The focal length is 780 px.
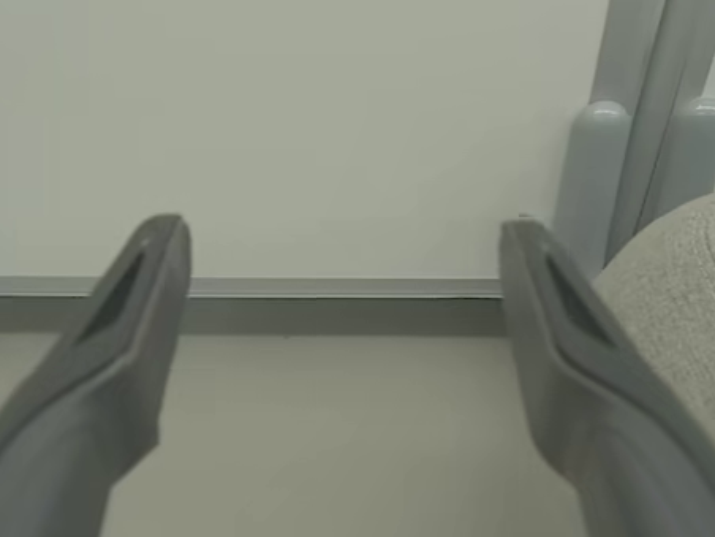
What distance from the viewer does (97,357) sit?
0.274 feet

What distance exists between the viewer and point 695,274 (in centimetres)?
26.0

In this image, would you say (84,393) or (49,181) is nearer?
(84,393)

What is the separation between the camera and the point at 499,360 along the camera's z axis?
2.298 feet

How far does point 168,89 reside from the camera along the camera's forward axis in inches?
21.14

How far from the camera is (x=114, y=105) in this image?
1.784ft

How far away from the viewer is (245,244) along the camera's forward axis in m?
0.620

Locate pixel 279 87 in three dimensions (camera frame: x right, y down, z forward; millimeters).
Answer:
(-55, -127, 539)

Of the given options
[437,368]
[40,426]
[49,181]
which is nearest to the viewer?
[40,426]

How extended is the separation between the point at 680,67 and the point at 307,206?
0.280 meters

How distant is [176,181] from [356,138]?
0.461 feet

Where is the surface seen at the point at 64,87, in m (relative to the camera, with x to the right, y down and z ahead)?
(-0.207, -0.128, 0.535)

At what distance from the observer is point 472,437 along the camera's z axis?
628 millimetres

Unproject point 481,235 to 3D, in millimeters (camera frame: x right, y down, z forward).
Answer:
(97, -27, 620)

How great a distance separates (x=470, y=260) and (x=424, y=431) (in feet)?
0.464

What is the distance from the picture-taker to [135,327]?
88mm

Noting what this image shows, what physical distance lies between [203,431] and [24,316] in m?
0.236

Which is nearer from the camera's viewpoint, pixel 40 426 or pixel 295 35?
pixel 40 426

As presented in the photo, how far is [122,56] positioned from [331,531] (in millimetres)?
361

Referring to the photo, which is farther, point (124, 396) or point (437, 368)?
point (437, 368)

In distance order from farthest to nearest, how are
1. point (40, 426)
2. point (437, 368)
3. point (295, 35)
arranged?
point (437, 368), point (295, 35), point (40, 426)

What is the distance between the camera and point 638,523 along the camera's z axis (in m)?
0.070

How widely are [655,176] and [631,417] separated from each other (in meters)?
0.548
